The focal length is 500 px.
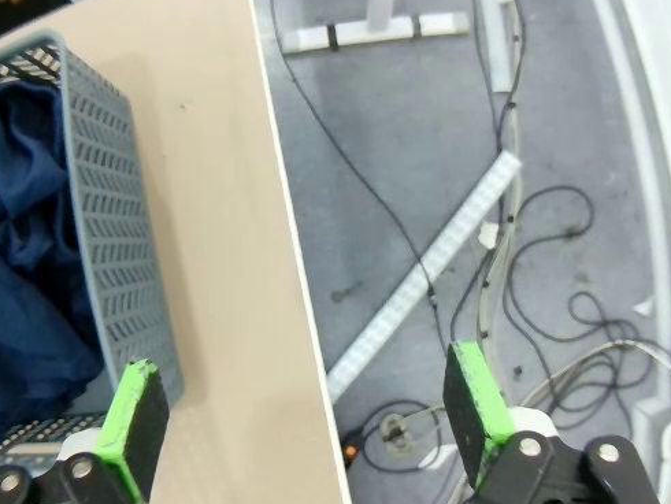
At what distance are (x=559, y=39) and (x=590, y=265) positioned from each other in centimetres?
64.8

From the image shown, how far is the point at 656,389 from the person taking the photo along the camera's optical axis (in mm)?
1250

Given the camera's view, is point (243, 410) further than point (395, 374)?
No

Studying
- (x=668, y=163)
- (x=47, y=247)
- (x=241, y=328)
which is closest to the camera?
(x=47, y=247)

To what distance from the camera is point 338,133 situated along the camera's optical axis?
4.159ft

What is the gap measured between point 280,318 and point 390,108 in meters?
0.983

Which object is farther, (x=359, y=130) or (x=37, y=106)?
(x=359, y=130)

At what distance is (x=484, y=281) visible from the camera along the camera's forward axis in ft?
4.203

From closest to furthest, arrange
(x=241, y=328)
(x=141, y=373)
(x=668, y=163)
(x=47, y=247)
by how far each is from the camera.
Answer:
(x=141, y=373)
(x=47, y=247)
(x=241, y=328)
(x=668, y=163)

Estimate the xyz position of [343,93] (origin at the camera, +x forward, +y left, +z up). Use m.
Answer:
(1.263, -0.021, 0.413)

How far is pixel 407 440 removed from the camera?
51.44 inches

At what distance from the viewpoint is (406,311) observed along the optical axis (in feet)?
4.118

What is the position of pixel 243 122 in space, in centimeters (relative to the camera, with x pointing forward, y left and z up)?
(39.4, 7.5, 10.6)

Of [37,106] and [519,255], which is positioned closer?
[37,106]

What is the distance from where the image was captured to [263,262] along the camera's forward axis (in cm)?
39.6

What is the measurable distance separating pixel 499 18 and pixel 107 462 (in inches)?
56.72

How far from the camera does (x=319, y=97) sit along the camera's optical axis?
1265 mm

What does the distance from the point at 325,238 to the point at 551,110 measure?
0.720 m

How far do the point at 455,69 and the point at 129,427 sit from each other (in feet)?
4.342

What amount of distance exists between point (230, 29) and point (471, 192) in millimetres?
981

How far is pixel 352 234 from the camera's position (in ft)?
4.190

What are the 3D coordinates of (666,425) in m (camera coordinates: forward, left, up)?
(1.194, -0.989, -0.509)

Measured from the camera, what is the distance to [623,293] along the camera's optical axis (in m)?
1.257
